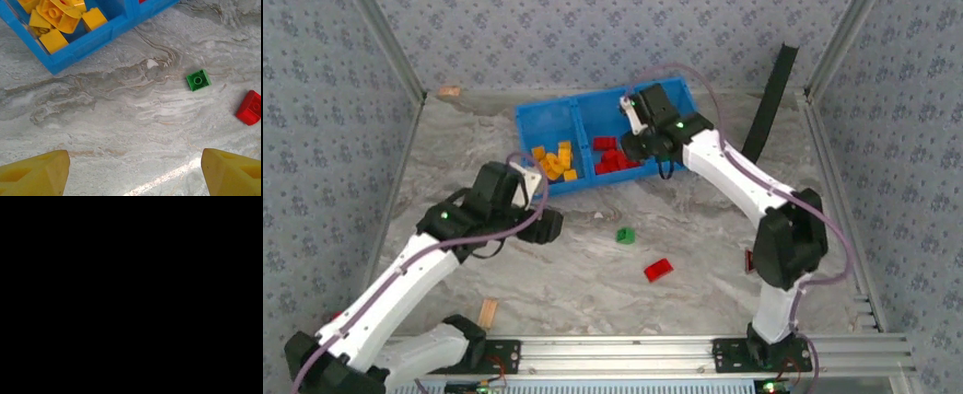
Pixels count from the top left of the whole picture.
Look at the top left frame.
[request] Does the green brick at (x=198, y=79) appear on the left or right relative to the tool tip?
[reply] Right.
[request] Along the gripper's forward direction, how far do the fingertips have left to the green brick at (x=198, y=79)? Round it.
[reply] 21cm.
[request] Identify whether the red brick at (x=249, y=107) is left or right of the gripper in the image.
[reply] Right.
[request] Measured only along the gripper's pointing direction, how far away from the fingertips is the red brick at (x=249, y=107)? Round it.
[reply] 19cm.
